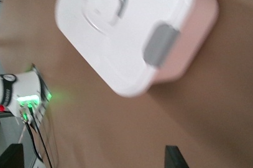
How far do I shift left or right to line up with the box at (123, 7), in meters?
For the box at (123, 7): 0.032 m to the right.
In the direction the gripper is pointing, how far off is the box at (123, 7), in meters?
Close to 0.262 m.
